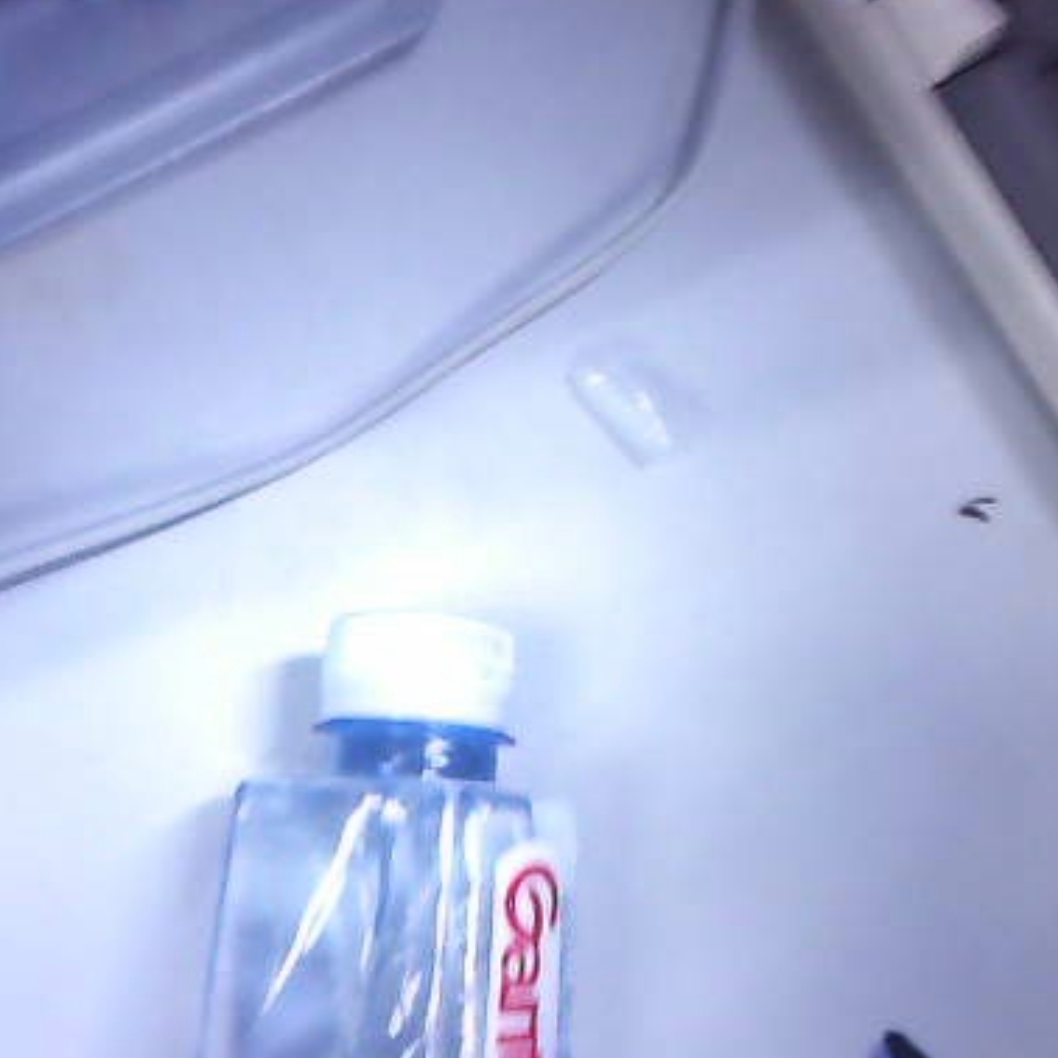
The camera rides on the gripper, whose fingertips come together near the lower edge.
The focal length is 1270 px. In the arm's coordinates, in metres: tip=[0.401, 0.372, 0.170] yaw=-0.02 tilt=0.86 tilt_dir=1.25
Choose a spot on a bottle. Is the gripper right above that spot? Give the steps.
Bottle: at (390, 967)
Going straight down, the gripper lands at: (226, 954)
Error right in the image ≈ 0.021 m
Error up in the image ≈ -0.001 m
Image right, in the arm's axes = (cos(yaw), sin(yaw)) = (cos(-0.02), sin(-0.02)) = (1.000, -0.020)
Image up, in the arm's axes = (-sin(yaw), cos(yaw)) = (0.020, 1.000)
Move = error right × image right + error up × image up = 0.021 × (1.000, -0.020) + (-0.001) × (0.020, 1.000) = (0.021, -0.001) m
Goal = tip + move = (0.401, 0.372) + (0.021, -0.001) = (0.422, 0.371) m
Distance to move = √(0.021² + (-0.001)²) = 0.021 m
Lined up (within 0.02 m)? 0.021 ≥ 0.02, so no
